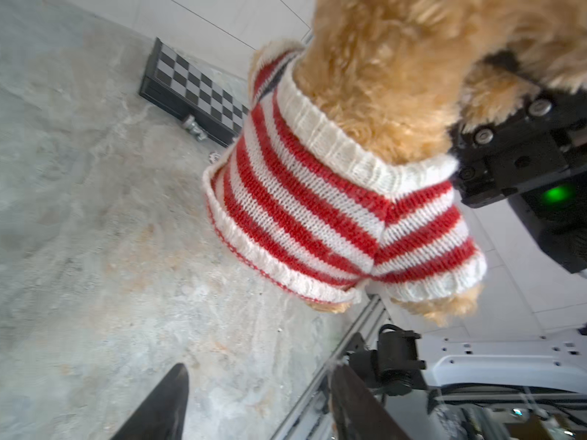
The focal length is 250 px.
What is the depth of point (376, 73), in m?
0.090
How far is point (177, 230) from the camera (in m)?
0.381
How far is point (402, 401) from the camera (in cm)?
60.9
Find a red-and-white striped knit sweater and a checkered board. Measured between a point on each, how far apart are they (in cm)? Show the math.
Red-and-white striped knit sweater: at (333, 219), depth ~ 11.7 cm
Checkered board: at (176, 86), depth ~ 45.7 cm
Offset in the image plane ~ 31.4 cm
Depth offset = 45.7 - 11.7 = 34.0 cm
Straight-line distance = sqrt(offset in the image plane**2 + depth offset**2) = sqrt(31.4**2 + 34.0**2) = 46.3 cm
